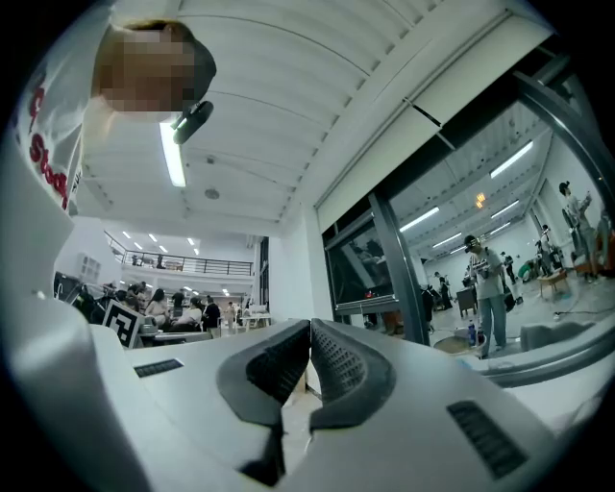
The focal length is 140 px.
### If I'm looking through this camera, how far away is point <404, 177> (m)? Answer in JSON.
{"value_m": 1.25}

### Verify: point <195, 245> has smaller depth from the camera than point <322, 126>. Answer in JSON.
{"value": false}

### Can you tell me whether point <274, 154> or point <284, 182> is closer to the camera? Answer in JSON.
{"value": "point <274, 154>"}

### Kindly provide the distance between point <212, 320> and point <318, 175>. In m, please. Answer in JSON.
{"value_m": 4.36}

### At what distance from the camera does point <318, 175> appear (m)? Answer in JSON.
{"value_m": 1.71}

